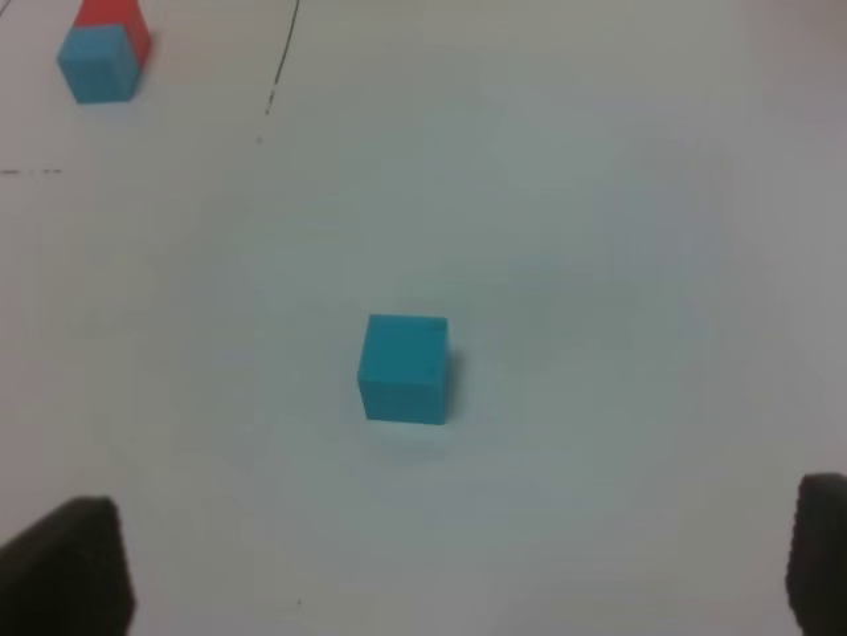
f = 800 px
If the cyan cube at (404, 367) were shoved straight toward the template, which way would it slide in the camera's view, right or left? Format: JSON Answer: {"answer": "left"}
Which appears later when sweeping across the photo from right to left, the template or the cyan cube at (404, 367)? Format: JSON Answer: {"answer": "the template"}
